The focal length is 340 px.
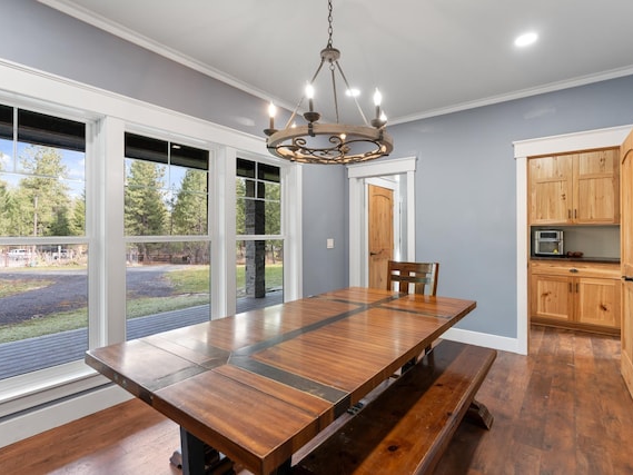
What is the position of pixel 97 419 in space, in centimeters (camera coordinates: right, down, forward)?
(-148, 123, 235)

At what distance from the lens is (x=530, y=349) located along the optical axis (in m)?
3.61

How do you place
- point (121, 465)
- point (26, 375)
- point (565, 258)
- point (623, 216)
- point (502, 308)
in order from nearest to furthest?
point (121, 465) → point (26, 375) → point (623, 216) → point (502, 308) → point (565, 258)

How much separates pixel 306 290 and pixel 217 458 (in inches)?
93.8

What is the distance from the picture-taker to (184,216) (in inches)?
120

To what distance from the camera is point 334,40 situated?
8.40 ft

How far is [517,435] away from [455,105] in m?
3.19

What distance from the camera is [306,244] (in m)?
4.10

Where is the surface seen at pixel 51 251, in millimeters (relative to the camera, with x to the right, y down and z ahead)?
(-1782, 98, 2355)

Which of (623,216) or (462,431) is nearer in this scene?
(462,431)

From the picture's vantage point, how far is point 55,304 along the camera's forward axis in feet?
7.88

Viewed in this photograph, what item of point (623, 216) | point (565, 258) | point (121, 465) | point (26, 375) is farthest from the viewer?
point (565, 258)

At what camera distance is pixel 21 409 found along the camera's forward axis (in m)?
2.13

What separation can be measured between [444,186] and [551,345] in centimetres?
217

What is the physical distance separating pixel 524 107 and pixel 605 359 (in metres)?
2.67

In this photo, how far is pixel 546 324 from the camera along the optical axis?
4561mm

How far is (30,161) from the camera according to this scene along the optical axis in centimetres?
227

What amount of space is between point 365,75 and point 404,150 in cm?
136

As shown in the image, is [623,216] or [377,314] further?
[623,216]

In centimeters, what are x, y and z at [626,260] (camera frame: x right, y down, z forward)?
(252, 19, 268)

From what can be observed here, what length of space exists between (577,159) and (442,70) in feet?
8.59

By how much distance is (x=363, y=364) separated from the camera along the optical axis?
1330mm

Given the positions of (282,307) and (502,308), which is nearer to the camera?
(282,307)
